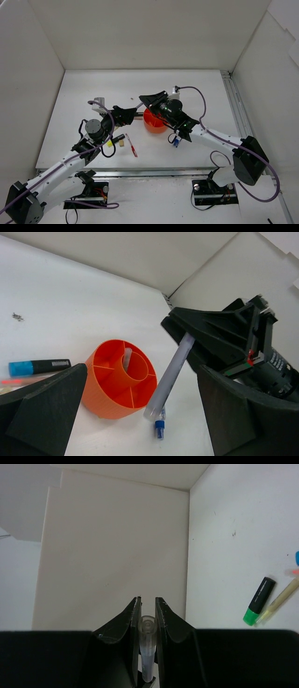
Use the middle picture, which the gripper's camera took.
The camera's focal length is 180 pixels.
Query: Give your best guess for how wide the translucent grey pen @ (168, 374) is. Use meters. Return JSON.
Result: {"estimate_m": 0.011}
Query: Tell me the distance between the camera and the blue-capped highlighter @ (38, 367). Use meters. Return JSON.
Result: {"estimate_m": 0.328}
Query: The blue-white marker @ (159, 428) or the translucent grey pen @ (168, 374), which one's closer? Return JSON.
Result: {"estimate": "translucent grey pen"}
